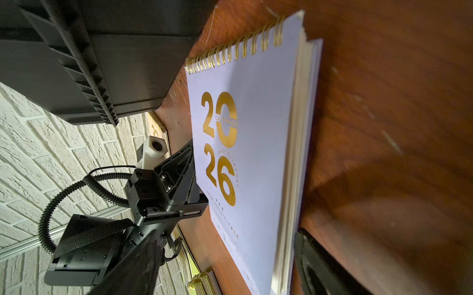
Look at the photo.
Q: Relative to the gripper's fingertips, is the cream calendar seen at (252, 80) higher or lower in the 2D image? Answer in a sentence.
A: The cream calendar seen at (252, 80) is higher in the 2D image.
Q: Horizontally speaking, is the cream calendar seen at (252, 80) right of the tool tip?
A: Yes.
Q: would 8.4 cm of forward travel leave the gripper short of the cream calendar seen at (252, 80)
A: No.
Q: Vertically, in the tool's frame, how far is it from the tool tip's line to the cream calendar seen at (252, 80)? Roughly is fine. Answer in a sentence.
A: You need 8 cm up.
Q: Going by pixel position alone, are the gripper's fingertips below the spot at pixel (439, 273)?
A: No.
